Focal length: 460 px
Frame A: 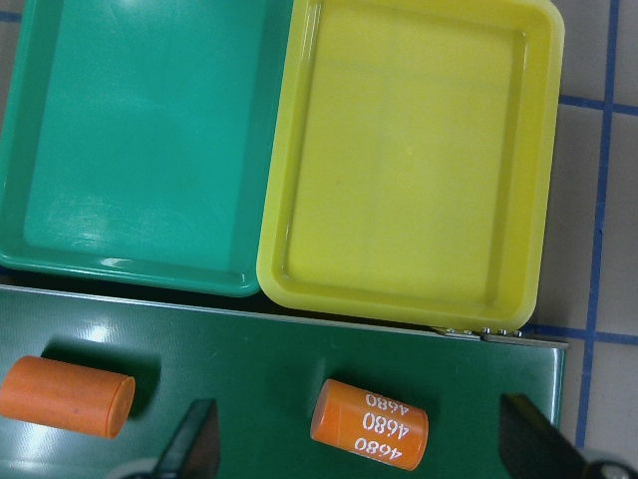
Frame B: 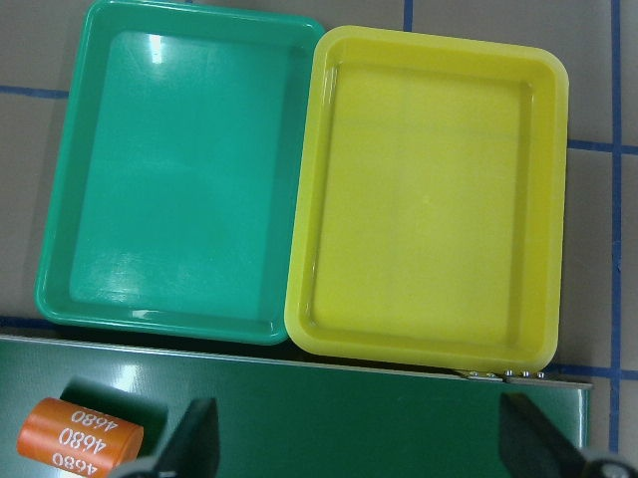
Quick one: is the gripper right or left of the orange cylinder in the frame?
right
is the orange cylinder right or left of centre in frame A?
left
